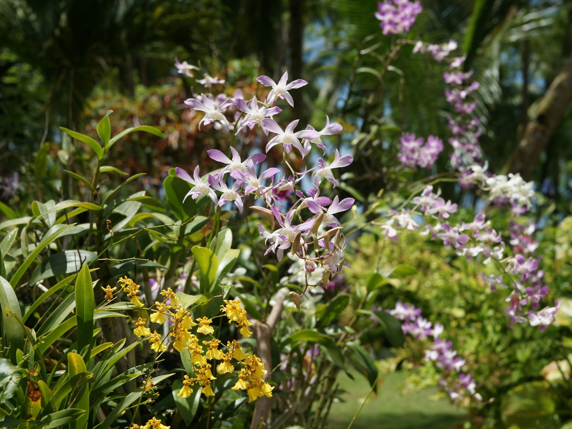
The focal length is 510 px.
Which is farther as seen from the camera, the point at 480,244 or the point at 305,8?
the point at 305,8

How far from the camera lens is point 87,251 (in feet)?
3.78

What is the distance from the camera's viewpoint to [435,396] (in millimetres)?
2657

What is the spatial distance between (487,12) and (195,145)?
8.21 ft

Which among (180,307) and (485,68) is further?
(485,68)

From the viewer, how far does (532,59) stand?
1596 centimetres

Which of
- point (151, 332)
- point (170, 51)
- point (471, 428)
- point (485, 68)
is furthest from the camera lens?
point (485, 68)

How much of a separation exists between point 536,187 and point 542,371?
14796mm

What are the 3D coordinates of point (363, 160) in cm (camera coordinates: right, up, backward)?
(30, 21, -196)

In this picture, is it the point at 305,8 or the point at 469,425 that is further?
the point at 305,8

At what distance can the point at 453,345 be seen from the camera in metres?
2.81

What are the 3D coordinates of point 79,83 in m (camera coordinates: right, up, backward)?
(-2.09, 1.32, -5.19)

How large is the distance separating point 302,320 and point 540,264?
1.58m

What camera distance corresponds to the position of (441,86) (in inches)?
152

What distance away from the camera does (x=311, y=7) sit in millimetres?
6735

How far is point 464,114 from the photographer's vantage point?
2310 mm

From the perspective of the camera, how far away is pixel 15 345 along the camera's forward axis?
2.86ft

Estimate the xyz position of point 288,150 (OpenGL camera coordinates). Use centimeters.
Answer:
(0, 11, -86)

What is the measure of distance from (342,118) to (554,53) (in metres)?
14.8

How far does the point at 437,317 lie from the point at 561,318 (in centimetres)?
95

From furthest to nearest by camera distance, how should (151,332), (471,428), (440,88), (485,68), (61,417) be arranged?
(485,68) > (440,88) > (471,428) > (151,332) > (61,417)

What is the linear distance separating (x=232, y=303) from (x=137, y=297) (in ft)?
0.57

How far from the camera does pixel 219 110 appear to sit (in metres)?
1.04
